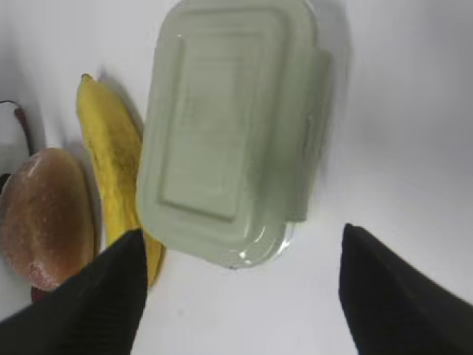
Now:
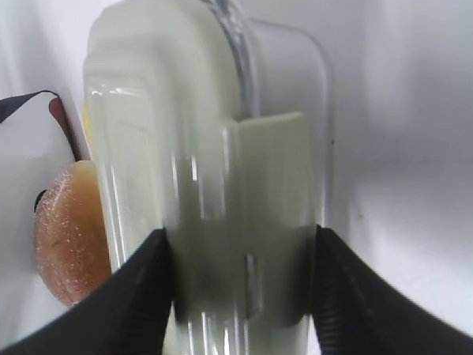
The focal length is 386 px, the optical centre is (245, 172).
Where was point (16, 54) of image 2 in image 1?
out of view
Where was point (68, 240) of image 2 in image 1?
[40, 198]
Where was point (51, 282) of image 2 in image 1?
[13, 241]
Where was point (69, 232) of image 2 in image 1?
[41, 192]
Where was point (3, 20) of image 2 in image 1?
out of view
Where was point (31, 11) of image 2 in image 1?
[7, 40]
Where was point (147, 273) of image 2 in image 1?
on the gripper
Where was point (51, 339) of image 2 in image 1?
on the gripper
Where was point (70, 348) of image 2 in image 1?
on the gripper
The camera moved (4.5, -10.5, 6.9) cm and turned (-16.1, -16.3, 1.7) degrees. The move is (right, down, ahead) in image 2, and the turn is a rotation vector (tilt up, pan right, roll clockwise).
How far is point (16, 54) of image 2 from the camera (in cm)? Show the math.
In image 1: out of view, so can't triangulate
Depth ≈ 37.9 cm
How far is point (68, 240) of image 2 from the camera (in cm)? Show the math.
In image 1: (40, 198)
Lens distortion: small
Corrected for the turn = (40, 198) rotated by (16.1, 16.3, -1.7) degrees = (163, 94)
Disparity in y = 94 - 240 = -146 px
Pixels from centre = 94 - 172 = -78 px
Depth = (focal length × move down - pixels from centre × move ahead) / disparity = (386 × (-10.5) - (-78) × 6.9) / (-146) = (-4053 - (-538.2)) / (-146) = -3514.8 / (-146) = 24.1 cm
